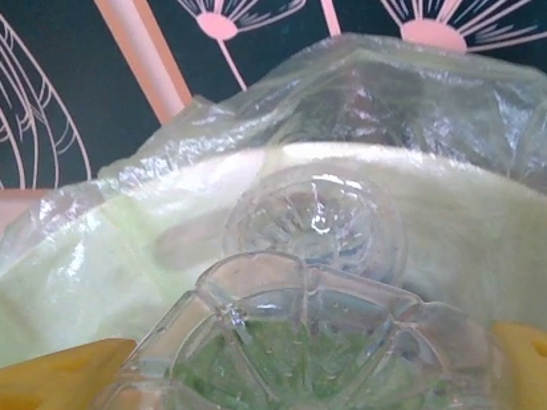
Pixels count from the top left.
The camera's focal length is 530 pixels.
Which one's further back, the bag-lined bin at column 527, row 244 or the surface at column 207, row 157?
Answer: surface at column 207, row 157
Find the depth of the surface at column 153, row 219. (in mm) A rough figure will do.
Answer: 232
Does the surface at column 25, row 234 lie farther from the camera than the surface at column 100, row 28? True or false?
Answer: false
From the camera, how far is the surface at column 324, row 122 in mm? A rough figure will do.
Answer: 201
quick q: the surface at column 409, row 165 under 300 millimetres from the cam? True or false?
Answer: true
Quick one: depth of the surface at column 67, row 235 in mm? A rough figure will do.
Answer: 221
